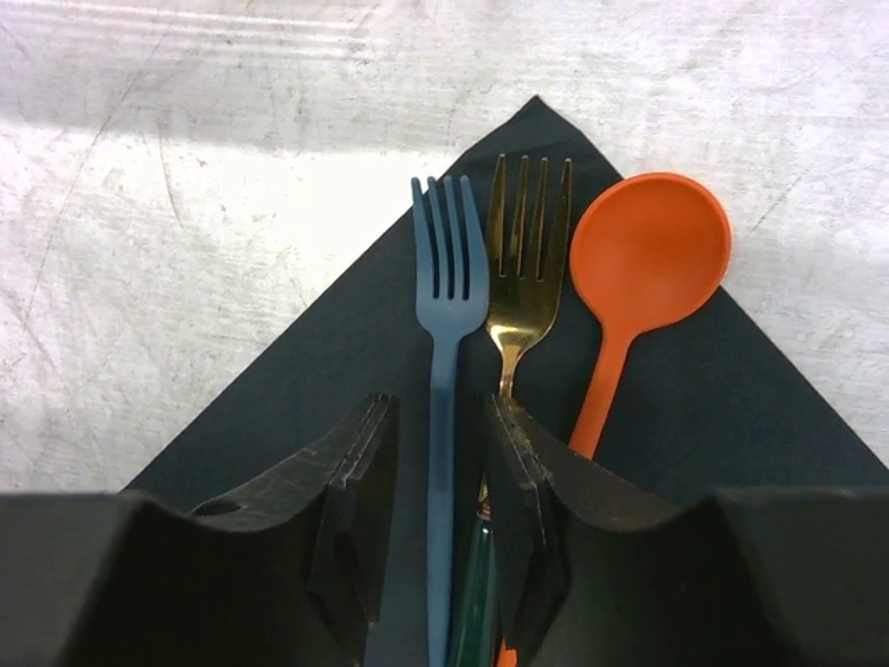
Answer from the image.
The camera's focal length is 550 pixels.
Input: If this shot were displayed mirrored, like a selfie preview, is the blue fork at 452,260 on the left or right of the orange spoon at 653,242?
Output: right
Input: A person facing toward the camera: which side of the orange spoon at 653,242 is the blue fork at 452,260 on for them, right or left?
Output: right
